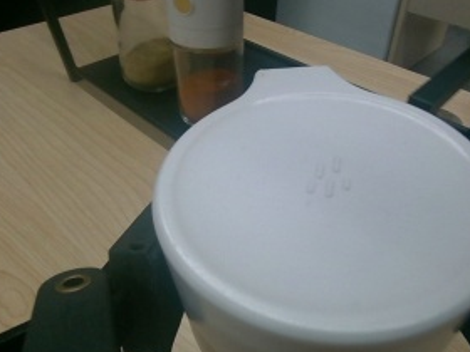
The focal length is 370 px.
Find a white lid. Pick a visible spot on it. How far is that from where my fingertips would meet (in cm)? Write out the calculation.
Where the fingertips would meet: pixel (305, 206), depth ≈ 11.2 cm
White lid: pixel (203, 4), depth ≈ 25.7 cm
Ahead = object depth − fingertip depth = 25.7 − 11.2 = 14.5 cm
Right of the fingertips ≈ -6.0 cm
Down from the fingertips ≈ -13.4 cm
Straight-line distance = √(ahead² + right² + down²) = √(14.5² + (-6.0)² + (-13.4)²) = 20.6 cm
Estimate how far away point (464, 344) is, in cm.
21.6
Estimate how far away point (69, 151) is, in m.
0.332
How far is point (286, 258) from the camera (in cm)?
6.3
